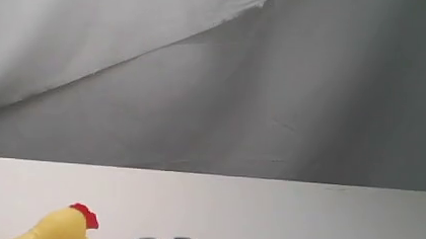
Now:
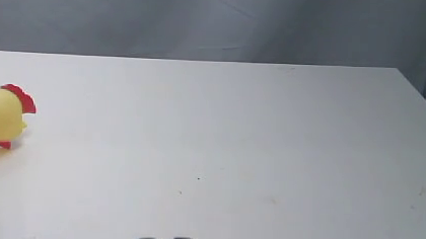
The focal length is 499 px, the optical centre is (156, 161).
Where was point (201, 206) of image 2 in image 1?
out of view
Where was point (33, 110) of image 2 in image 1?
[96, 226]
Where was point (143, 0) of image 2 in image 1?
[197, 115]
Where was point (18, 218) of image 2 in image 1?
out of view
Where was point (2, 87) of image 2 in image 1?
[71, 206]
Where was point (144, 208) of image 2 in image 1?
out of view
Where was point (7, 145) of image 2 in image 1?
out of view
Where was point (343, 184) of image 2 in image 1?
out of view
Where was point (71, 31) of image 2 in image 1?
[129, 141]
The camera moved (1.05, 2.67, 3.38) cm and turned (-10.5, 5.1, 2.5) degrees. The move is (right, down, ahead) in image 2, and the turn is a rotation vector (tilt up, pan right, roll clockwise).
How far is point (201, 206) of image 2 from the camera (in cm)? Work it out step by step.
Same point in image 1: out of view, so can't triangulate
Depth by eye ≈ 42.8 cm
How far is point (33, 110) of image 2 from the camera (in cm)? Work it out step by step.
Same point in image 1: (96, 226)
Lens distortion: small
With the camera's turn undone = (96, 226) rotated by (10.5, -5.1, -2.5) degrees = (52, 138)
Parallax in y = 138 - 110 = 28 px
Pixels from centre = 138 - 161 = -23 px
Depth = (focal length × move down - pixels from centre × move ahead) / parallax = (499 × 2.67 - (-23) × 3.38) / 28 = (1332.33 - (-77.74)) / 28 = 1410.07 / 28 = 50.4 cm
